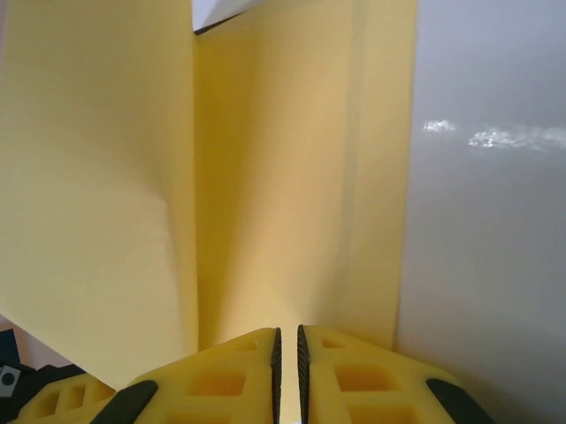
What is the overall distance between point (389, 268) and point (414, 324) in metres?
0.013

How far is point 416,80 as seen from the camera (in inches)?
2.61

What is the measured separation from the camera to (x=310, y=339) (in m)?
0.080

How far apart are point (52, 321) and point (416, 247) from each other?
0.357 feet

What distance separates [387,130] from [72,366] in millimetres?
163

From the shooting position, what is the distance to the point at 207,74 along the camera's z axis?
0.128 meters

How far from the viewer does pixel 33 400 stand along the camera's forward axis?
0.468 feet

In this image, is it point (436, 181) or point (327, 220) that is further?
point (327, 220)

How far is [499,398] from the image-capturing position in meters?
0.064

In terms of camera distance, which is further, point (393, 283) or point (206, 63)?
point (206, 63)

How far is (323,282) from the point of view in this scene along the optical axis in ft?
0.311

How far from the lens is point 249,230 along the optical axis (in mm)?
120

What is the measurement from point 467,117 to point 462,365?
0.158 feet

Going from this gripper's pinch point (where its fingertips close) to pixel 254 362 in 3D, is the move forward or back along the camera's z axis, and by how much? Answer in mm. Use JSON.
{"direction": "back", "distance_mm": 23}

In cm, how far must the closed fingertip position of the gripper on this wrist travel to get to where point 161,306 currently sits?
5.0

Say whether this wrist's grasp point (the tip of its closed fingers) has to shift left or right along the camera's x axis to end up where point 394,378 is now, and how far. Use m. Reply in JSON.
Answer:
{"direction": "right", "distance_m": 0.019}

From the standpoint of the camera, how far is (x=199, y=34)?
0.129 meters

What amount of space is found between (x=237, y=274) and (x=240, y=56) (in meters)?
0.076

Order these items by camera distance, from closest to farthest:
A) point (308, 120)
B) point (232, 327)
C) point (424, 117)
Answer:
point (424, 117)
point (308, 120)
point (232, 327)

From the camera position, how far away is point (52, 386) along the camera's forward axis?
0.481 ft

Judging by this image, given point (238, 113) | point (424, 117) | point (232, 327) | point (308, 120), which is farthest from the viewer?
point (232, 327)

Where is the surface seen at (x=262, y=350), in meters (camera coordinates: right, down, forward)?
(-0.004, 0.029, 0.075)

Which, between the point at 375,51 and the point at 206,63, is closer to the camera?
the point at 375,51

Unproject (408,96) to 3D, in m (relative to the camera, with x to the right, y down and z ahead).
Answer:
(0.025, -0.023, 0.068)

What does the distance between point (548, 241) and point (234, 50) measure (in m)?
0.099

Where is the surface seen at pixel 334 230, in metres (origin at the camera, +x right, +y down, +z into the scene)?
(0.013, 0.004, 0.088)

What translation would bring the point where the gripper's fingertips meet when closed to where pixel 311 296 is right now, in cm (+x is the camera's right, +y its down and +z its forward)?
(0.6, -1.1, 0.7)
